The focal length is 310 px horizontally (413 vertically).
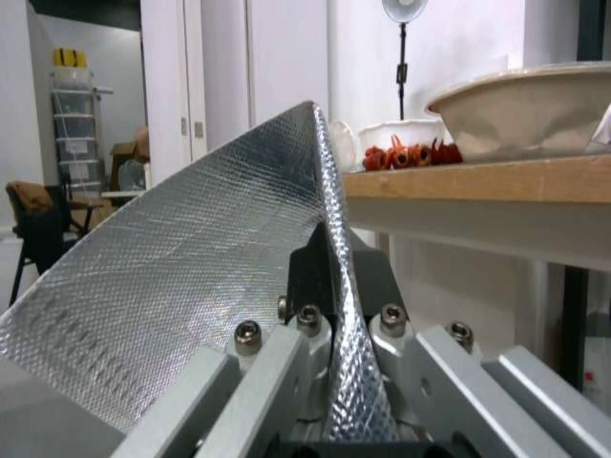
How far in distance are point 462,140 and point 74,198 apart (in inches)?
156.51

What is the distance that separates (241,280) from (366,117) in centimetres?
126.7

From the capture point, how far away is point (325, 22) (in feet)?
4.945

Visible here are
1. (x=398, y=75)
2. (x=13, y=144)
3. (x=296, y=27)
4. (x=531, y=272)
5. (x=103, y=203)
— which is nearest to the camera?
(x=531, y=272)

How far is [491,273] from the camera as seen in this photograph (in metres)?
0.912

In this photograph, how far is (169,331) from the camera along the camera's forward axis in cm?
16.7

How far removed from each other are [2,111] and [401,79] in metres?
3.337

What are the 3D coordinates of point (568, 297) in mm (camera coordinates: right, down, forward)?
(721, 139, 849)

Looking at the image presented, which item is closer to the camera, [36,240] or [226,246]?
[226,246]

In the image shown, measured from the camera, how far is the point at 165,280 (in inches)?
6.64

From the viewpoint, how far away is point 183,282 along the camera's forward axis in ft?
0.564

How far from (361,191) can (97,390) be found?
287mm

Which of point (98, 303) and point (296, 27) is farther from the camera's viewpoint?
point (296, 27)

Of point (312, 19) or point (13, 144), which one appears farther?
point (13, 144)

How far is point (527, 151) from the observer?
33.2 centimetres

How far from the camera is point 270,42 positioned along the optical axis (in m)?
1.372

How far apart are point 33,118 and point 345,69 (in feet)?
9.522

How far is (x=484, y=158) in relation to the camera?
0.360 metres

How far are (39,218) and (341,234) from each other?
8.842 feet

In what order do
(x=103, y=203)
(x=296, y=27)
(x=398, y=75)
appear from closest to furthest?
1. (x=398, y=75)
2. (x=296, y=27)
3. (x=103, y=203)

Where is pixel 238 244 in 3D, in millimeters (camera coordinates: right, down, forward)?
(-40, 6, 179)

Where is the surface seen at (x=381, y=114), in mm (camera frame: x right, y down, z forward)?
(302, -353, 1261)

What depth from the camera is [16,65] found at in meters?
2.658
